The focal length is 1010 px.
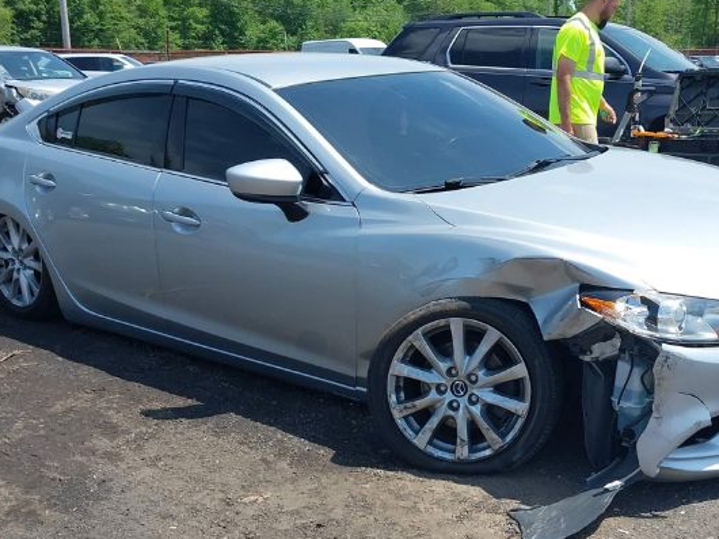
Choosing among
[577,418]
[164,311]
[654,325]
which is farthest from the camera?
[164,311]

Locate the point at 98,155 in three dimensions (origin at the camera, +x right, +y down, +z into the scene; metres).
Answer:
(-1.36, -0.60, 5.39)

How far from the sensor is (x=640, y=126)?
962cm

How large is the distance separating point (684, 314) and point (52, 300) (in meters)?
3.77

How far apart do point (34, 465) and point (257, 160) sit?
61.7 inches

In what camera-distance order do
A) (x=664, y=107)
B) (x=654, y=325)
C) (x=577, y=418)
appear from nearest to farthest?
(x=654, y=325), (x=577, y=418), (x=664, y=107)

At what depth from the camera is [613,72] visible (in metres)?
9.69

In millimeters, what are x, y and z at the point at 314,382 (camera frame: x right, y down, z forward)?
(-198, 494, 4467)

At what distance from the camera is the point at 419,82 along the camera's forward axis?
16.9 ft

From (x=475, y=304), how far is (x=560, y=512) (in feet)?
2.70

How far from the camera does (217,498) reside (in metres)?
3.81

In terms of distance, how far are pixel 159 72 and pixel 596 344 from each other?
2.85 metres

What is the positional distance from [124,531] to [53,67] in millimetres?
14073

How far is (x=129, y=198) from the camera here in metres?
5.08

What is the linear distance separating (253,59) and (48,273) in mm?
1676

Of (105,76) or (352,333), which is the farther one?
(105,76)

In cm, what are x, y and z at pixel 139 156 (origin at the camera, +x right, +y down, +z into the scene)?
(-111, -57, 517)

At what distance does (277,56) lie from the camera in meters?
5.42

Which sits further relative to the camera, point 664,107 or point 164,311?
point 664,107

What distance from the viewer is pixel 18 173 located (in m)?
5.83

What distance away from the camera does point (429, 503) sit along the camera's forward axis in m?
3.69

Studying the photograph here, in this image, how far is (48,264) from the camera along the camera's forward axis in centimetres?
568
